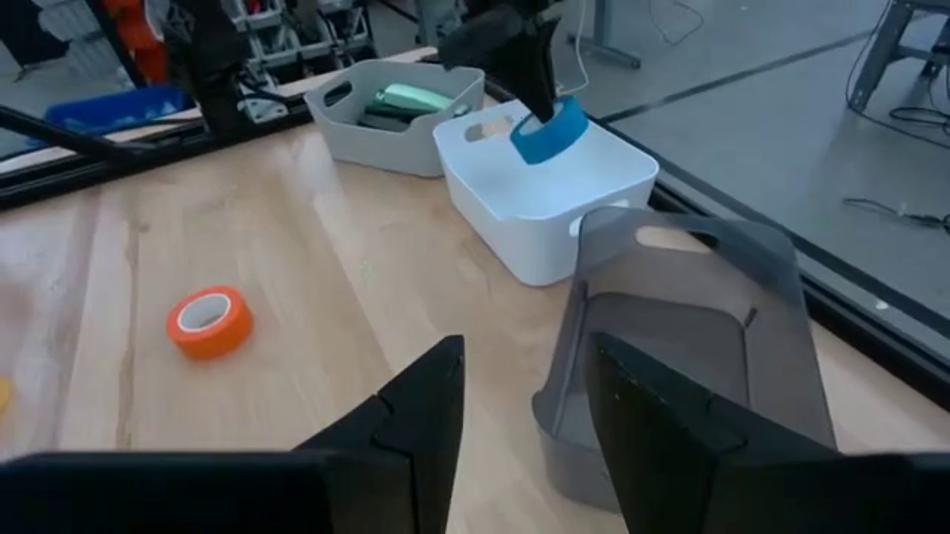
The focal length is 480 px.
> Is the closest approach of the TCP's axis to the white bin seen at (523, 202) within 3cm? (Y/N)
N
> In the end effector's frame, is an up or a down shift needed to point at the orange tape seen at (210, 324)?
down
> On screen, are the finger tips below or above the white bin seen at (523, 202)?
below
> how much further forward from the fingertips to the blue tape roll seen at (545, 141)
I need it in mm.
310mm
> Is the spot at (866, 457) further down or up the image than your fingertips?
down
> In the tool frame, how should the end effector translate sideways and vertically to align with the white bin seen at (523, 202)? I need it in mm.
right 39mm; down 56mm
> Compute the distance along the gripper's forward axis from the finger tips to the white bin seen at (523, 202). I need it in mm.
401mm
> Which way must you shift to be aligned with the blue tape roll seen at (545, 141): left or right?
right
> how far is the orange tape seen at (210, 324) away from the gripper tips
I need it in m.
0.386m
